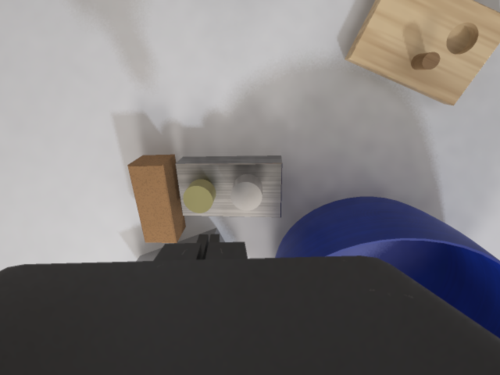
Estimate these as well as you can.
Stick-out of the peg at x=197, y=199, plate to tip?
1 cm

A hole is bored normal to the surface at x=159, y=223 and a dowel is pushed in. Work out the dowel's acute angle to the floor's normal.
0 degrees

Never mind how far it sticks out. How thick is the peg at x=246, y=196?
2 cm

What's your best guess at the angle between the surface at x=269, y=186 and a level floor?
0 degrees

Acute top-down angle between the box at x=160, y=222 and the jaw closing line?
87 degrees

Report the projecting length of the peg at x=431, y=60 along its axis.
1 cm

